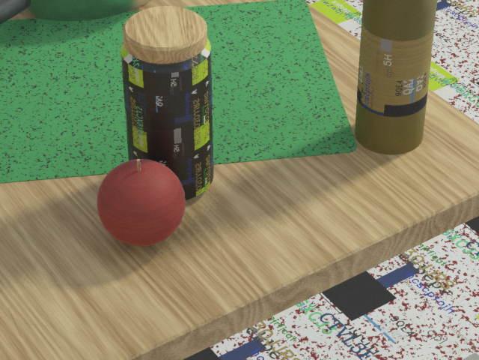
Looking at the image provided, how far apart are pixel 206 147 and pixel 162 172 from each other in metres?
0.057

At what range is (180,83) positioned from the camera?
971mm

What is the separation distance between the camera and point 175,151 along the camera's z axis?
100.9 centimetres

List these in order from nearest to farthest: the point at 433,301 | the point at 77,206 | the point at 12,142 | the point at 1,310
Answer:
the point at 1,310 < the point at 77,206 < the point at 12,142 < the point at 433,301

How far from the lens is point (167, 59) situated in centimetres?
95.9

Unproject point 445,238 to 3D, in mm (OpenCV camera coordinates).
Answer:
(363, 102, 2245)

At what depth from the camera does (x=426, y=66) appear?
41.61 inches

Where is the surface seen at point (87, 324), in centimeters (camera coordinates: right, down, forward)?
(-11.2, 10.6, 93.9)

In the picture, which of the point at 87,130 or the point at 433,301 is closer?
the point at 87,130

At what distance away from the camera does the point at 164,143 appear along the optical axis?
39.52 inches

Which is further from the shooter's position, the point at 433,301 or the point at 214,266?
the point at 433,301

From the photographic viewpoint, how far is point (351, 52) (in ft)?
4.031

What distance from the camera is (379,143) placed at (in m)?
1.095

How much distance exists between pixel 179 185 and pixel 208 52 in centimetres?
10.5

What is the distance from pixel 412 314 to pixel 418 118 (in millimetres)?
1053

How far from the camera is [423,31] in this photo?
1.029m

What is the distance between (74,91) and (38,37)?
0.346 ft

